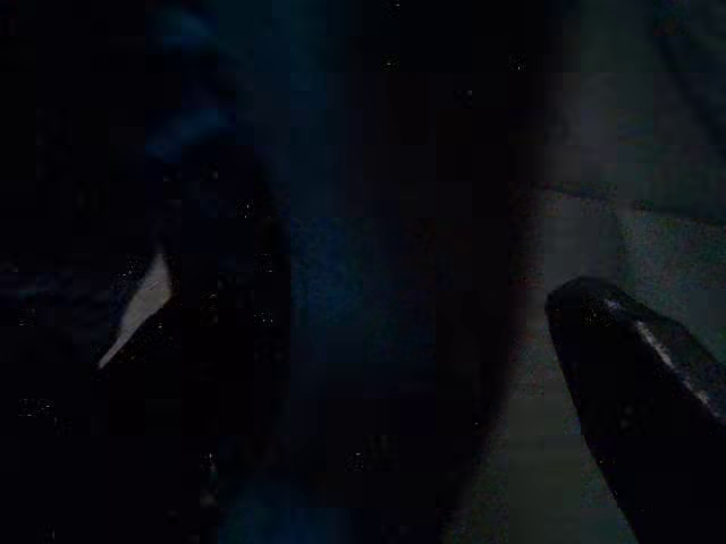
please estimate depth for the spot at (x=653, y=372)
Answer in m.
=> 0.069 m
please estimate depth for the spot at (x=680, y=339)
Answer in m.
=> 0.072 m
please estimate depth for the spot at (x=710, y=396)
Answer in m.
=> 0.063 m
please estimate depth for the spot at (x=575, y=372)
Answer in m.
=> 0.088 m
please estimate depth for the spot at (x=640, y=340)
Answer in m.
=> 0.072 m
